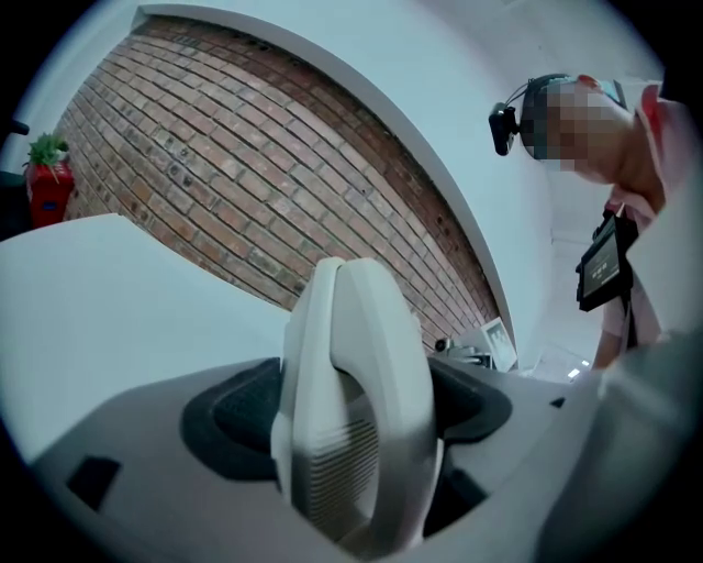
Input: How much more remote from the camera is the surface at column 406, row 157 than the surface at column 237, row 335?
A. 16.7 centimetres B. 30.8 centimetres
Output: B
Input: Compute the depth of the surface at column 275, row 243 in camera coordinates.
A. 46.9 centimetres B. 87.7 centimetres C. 164.2 centimetres D. 25.1 centimetres
Output: A
Input: Compute the norm of the vector from the surface at column 406, row 157 to the surface at column 236, row 162.
A. 189.6 centimetres B. 60.0 centimetres C. 106.7 centimetres D. 33.8 centimetres
Output: B
